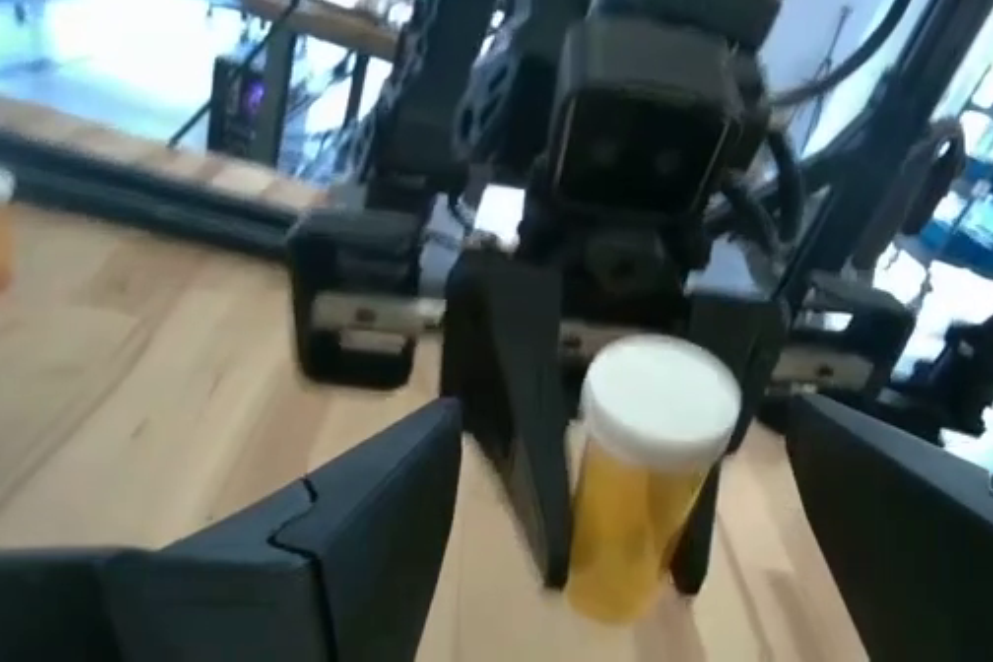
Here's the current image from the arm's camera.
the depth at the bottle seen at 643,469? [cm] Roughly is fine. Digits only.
10
